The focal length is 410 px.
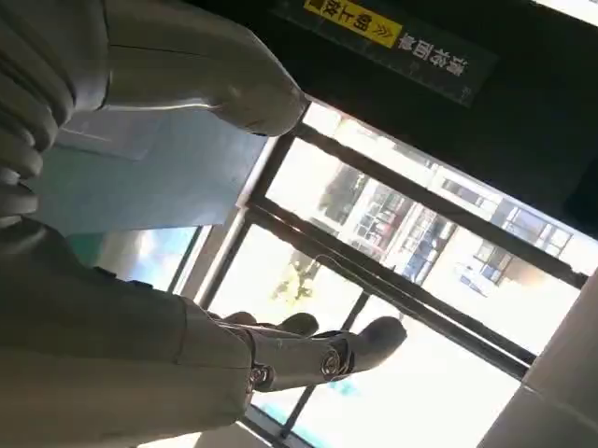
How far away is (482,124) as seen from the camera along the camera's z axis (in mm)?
335

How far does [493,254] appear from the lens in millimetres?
2373

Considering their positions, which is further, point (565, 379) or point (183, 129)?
point (565, 379)

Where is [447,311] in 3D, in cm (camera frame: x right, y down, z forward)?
(89.0, 52.5, 240.6)

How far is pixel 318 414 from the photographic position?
2.499m

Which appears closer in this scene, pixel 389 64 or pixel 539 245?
pixel 389 64

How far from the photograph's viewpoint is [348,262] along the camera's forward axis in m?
2.483

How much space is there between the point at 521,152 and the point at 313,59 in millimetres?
199

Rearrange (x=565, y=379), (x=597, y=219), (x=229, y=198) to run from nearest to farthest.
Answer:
(x=597, y=219), (x=229, y=198), (x=565, y=379)

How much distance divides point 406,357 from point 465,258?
2.267 feet

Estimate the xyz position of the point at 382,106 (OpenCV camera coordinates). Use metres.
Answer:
(0.074, -0.104, 0.358)

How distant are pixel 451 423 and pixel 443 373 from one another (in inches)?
11.21

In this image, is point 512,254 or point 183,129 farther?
point 512,254

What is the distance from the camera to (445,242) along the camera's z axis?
2436mm

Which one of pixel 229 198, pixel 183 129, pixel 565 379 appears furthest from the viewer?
pixel 565 379

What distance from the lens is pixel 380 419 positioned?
7.914 ft

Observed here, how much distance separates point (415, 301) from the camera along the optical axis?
2.413 metres

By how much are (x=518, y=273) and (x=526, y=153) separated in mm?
2319

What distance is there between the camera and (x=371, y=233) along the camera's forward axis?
2.529m

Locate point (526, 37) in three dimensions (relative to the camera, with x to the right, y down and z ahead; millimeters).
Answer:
(183, -150, 320)

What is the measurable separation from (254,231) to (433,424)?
1575mm

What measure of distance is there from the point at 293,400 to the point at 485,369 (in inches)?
44.95

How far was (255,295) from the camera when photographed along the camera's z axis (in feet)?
8.360
